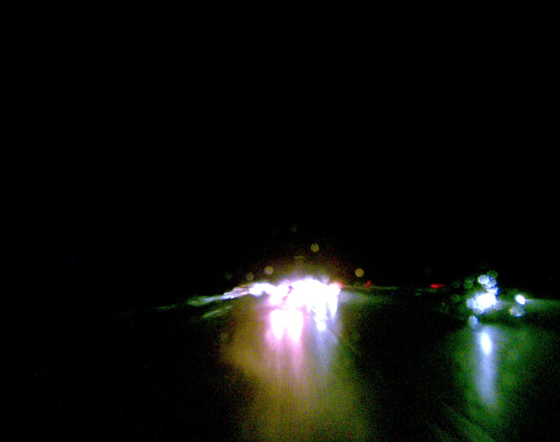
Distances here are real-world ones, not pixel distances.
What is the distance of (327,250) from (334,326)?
206 ft

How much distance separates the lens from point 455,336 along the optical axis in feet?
34.2

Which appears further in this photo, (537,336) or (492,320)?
(492,320)

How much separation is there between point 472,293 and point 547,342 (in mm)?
6790

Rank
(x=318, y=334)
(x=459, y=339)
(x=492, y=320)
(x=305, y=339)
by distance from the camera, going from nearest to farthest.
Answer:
(x=459, y=339) → (x=305, y=339) → (x=318, y=334) → (x=492, y=320)

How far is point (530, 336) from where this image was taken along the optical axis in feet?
32.4

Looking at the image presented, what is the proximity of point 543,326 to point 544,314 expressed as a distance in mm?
4317

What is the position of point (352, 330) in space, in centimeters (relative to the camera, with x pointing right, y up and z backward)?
(248, -368, -1278)

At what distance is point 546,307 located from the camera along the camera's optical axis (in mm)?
18578

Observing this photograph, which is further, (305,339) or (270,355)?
(305,339)

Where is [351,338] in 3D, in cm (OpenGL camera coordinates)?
(208, -338, -1080)

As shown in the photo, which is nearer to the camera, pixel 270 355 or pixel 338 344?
pixel 270 355

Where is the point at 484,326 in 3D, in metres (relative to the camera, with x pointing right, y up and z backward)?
(6.87, -3.47, -12.38)

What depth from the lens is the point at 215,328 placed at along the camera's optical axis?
1477 centimetres

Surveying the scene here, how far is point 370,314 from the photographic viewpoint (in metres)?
18.6

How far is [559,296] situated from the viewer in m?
19.6

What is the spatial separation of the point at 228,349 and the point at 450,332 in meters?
6.73

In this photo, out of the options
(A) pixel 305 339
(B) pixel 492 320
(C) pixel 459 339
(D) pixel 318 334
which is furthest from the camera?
(B) pixel 492 320

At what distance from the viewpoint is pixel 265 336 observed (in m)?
12.0

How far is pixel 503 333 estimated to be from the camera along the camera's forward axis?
35.2 ft

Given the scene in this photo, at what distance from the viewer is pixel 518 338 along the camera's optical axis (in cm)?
979

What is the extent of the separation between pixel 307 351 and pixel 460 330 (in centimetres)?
572

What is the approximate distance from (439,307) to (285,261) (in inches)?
2364
